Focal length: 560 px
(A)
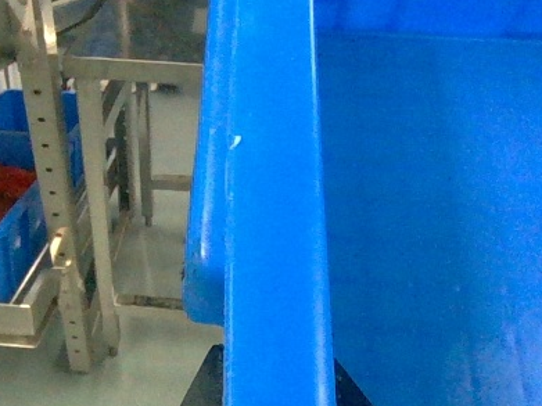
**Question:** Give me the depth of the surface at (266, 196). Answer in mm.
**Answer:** 84

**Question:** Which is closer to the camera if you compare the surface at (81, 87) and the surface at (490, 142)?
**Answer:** surface at (490, 142)

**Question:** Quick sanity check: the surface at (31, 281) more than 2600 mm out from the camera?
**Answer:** no

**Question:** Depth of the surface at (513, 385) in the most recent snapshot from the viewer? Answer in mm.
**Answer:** 238

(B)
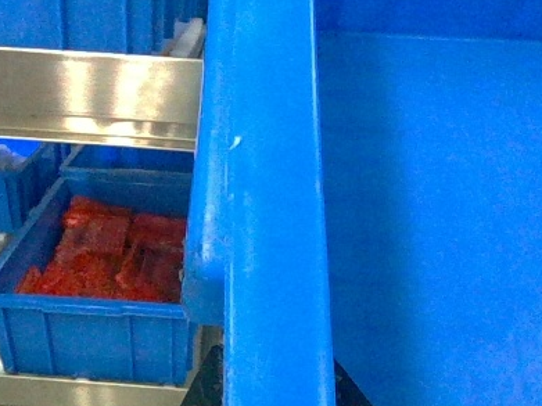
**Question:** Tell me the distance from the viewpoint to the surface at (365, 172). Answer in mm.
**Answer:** 278

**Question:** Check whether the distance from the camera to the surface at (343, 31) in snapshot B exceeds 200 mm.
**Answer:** yes

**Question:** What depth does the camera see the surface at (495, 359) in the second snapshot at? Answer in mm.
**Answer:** 242

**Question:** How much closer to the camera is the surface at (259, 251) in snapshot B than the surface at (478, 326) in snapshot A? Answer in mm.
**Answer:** 167

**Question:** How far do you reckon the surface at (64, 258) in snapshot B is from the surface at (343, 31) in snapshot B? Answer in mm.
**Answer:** 850

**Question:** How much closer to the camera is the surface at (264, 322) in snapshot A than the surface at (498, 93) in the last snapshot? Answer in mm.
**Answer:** 235

